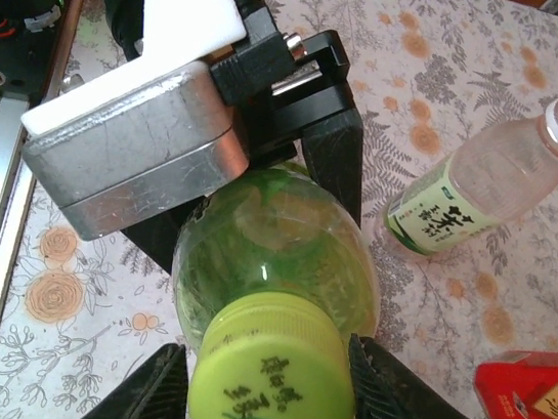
which way does the yellow-green cap seen at (x=271, y=397) need to move to get to the bottle seen at (x=510, y=165)? left or right?
right
versus the yellow-green cap seen at (x=271, y=397), is the bottle seen at (x=510, y=165) farther or closer in camera depth?
farther
The bottle seen at (x=510, y=165) won't move. To reach it, does the yellow-green cap seen at (x=271, y=397) go up or down in the image?
up
